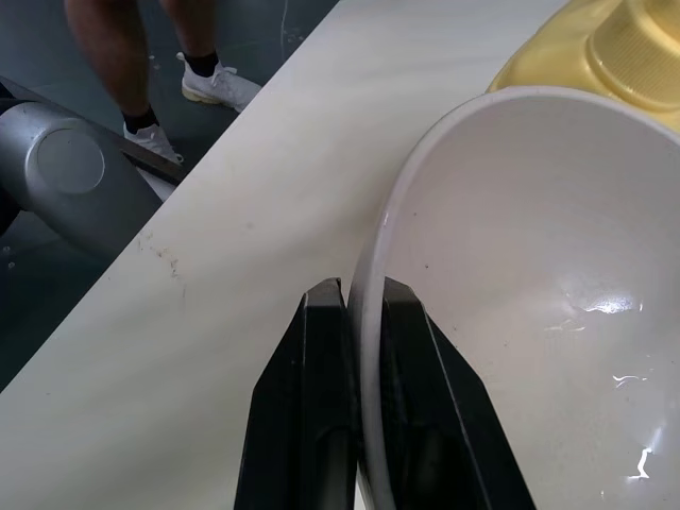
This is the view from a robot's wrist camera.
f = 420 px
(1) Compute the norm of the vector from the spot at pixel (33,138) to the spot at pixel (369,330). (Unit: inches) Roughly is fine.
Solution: My estimate is 15in.
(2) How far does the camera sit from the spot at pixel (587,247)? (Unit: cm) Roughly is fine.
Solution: It's 14cm away.
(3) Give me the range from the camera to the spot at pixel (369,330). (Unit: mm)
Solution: Maybe 71mm.
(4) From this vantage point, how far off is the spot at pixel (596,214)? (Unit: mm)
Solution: The spot at pixel (596,214) sits about 133mm away.
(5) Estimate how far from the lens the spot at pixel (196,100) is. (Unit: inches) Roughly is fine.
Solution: It's about 45in away.
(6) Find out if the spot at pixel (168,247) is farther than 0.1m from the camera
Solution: Yes
